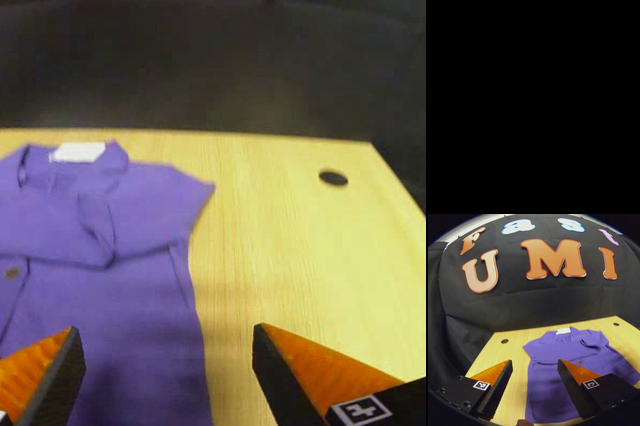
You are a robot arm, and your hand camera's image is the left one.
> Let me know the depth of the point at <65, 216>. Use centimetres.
38.1
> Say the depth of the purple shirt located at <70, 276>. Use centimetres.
32.4
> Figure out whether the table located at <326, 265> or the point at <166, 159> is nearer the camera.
table located at <326, 265>
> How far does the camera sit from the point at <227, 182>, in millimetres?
513
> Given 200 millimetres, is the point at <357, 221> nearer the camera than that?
No.
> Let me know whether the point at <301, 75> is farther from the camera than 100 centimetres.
No.
